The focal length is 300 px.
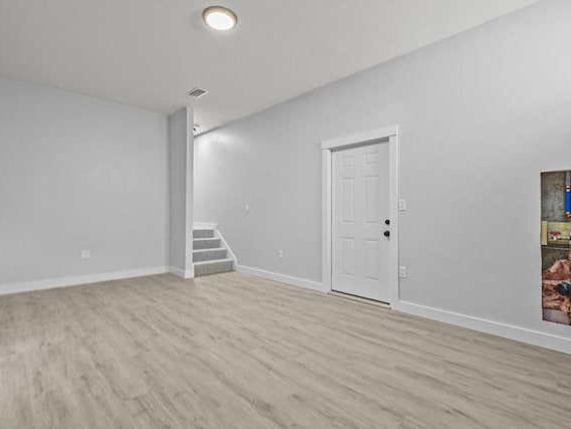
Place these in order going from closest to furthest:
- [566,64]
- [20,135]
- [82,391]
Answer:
[82,391] → [566,64] → [20,135]

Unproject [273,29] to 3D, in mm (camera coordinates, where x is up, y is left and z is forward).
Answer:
(1797, 114, 2937)

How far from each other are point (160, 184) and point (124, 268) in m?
1.57

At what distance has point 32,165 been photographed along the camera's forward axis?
4.29m

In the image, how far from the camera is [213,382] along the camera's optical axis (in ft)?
6.39

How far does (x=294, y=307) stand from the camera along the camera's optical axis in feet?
11.5

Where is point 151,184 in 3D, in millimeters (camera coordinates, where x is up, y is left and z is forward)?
(538, 2391, 5417)

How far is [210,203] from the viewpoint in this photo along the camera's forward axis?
6519 mm

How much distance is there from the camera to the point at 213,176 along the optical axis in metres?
6.42

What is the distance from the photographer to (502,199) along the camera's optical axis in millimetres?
2682

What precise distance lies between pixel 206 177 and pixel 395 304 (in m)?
4.78

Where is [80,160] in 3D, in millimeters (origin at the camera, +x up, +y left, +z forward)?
(836, 3151, 4703)

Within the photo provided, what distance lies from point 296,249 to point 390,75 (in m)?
2.65

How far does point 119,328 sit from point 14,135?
328cm

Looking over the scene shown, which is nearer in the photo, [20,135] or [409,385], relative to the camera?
[409,385]

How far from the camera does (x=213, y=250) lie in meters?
5.74

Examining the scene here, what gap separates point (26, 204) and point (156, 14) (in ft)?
10.8

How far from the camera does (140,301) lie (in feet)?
12.3

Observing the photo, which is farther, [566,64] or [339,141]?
[339,141]

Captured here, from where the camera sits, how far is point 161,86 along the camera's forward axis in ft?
14.2

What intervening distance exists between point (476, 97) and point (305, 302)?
2832 mm

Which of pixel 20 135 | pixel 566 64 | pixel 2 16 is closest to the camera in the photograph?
pixel 566 64

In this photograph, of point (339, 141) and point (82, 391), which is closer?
point (82, 391)
